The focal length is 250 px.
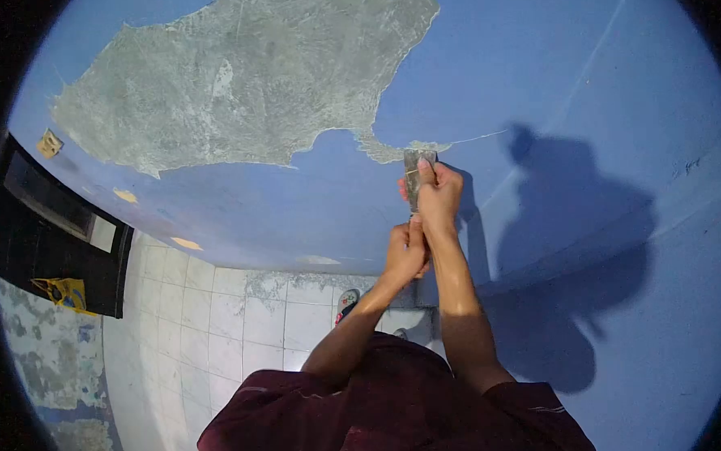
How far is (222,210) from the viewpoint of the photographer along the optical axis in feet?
2.087

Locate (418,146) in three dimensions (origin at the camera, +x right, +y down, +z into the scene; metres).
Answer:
(0.088, -0.123, 0.364)

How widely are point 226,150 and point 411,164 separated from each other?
320 millimetres

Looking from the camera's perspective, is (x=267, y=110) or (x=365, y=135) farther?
(x=365, y=135)

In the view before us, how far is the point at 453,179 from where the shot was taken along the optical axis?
35.2cm

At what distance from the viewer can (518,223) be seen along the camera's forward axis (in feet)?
1.239

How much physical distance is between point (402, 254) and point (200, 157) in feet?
1.357

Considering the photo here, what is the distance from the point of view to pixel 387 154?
0.393m

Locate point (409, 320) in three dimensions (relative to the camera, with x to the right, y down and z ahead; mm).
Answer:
(284, 560, 1376)

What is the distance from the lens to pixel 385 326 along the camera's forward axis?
1390 millimetres

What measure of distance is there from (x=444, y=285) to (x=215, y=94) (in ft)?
1.428

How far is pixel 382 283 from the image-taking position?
38.9cm

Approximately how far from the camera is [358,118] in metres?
0.317

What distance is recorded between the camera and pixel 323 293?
4.959ft

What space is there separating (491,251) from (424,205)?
9.31 inches

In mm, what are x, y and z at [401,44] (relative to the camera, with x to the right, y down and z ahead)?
(40, -186, 204)

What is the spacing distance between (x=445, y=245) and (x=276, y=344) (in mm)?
1418

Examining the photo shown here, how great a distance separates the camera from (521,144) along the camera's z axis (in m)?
0.315

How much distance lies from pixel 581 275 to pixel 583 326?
85mm
